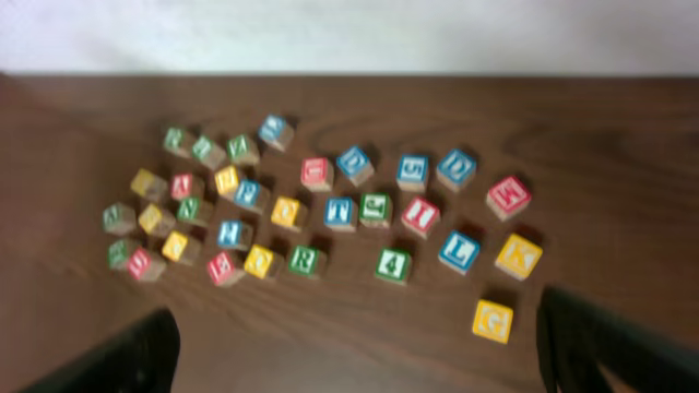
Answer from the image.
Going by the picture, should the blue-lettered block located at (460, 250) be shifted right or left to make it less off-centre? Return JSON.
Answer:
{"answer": "left"}
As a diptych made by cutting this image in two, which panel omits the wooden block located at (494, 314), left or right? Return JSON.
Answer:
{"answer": "left"}
